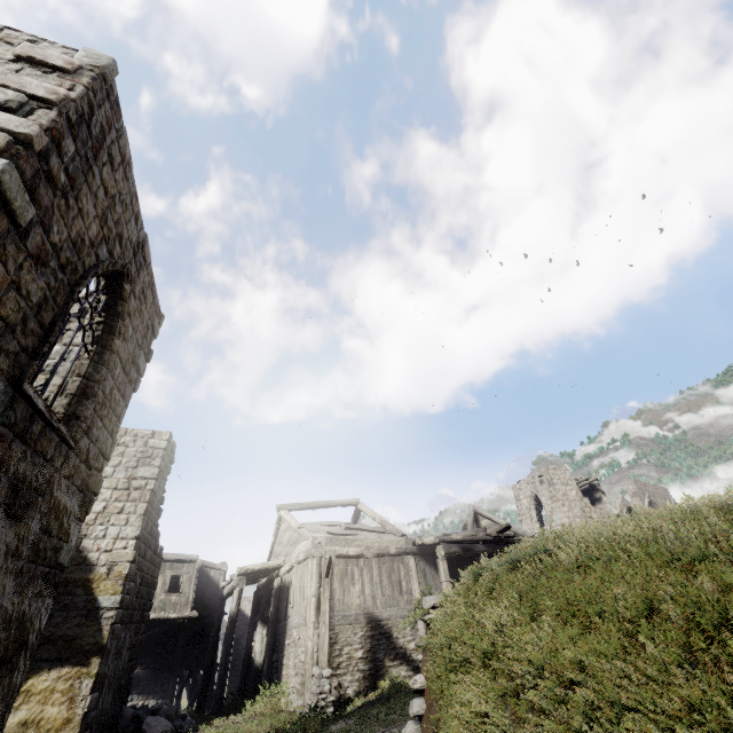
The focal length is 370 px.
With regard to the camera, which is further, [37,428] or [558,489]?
[558,489]

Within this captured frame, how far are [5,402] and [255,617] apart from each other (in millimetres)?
21466

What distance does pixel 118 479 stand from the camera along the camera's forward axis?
13.8 metres

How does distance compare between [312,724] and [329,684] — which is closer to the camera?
[312,724]

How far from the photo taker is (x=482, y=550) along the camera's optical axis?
1702 centimetres

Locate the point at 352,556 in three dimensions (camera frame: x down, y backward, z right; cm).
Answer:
(851, -1645, -64)

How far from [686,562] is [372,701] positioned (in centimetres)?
1422

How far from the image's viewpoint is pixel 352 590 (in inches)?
612

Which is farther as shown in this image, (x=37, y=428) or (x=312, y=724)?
(x=312, y=724)

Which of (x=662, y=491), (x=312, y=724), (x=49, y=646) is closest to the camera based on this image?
(x=312, y=724)

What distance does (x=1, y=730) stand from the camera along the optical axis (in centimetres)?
547

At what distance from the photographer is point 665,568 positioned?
2.74m

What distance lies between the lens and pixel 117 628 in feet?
39.5

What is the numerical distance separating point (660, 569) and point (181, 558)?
2610 cm

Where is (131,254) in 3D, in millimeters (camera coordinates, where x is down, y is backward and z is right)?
(-2238, -7344, -4716)

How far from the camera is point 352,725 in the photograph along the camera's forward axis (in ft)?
33.2

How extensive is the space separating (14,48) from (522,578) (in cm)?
912

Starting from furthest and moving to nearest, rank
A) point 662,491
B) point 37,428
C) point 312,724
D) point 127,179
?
point 662,491, point 312,724, point 127,179, point 37,428

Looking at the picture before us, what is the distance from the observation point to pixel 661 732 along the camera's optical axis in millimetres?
1987

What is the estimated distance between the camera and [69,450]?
20.1ft

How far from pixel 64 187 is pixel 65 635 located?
13.4 meters

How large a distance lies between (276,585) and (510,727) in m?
18.4

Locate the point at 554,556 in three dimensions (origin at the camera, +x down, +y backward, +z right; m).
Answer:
(1.99, -3.85, 1.98)
